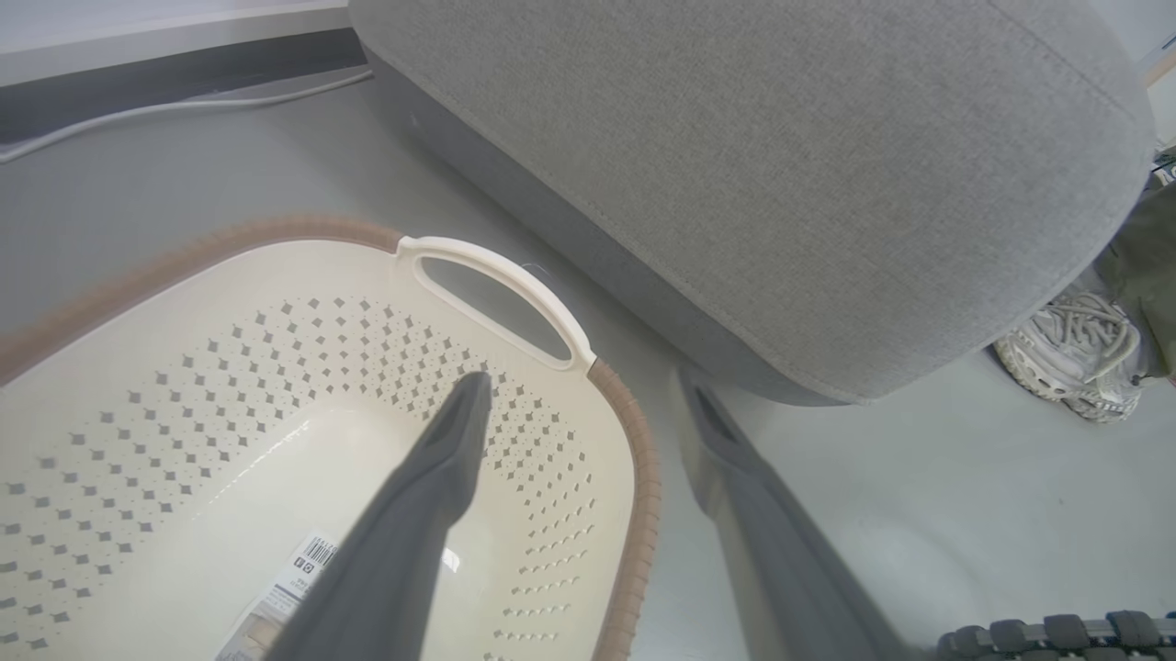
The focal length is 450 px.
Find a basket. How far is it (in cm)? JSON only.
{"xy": [222, 396], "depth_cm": 23.0}
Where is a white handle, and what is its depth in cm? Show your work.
Pixel: (455, 251)
Endpoints: (408, 237), (593, 353)
Size in the image = √((593 - 408)² + (353 - 237)²) = 218 px
Physical size ≈ 10.5 cm
Depth = focal length × physical size / size in the image = 450 × 10.5 / 218 = 21.7 cm
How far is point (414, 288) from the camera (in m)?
0.23
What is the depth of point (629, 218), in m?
0.32
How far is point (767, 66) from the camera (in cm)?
23.1
